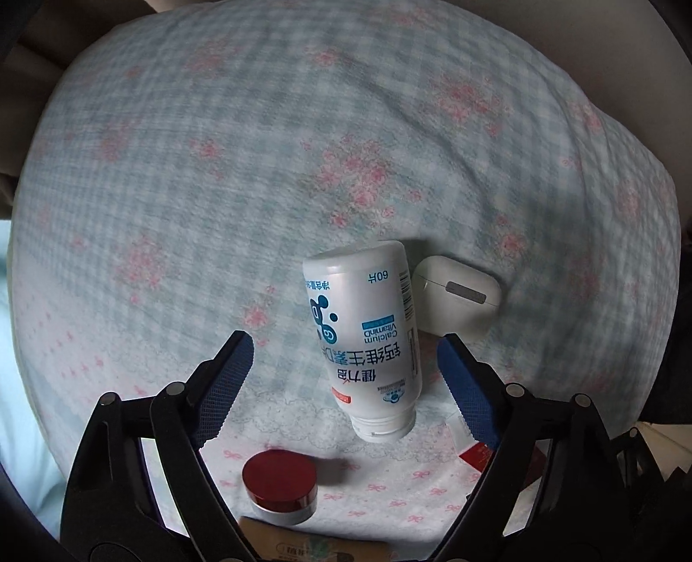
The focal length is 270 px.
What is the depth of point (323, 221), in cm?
14.6
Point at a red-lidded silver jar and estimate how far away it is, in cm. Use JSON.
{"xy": [279, 486], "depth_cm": 12.5}
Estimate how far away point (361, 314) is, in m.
0.104
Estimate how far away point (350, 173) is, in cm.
14.3
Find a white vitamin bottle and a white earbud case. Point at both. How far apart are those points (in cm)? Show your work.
White vitamin bottle: at (368, 342), depth ~ 10.6 cm
White earbud case: at (456, 298), depth ~ 13.4 cm
Offset in the image plane ~ 5.2 cm
Depth offset = 13.4 - 10.6 = 2.8 cm
Distance = sqrt(offset in the image plane**2 + depth offset**2) = sqrt(5.2**2 + 2.8**2) = 5.9 cm
